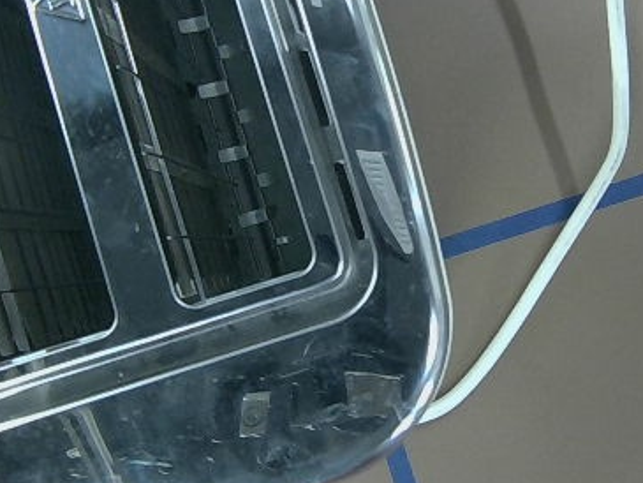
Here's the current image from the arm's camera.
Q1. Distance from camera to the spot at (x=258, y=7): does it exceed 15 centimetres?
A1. yes

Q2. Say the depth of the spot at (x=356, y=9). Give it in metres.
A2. 0.214

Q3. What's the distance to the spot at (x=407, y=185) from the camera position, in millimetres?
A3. 213

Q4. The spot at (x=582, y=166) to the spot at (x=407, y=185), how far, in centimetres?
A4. 20.2

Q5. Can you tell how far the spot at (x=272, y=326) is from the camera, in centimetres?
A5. 21.5

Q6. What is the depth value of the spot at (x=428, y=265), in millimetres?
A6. 214

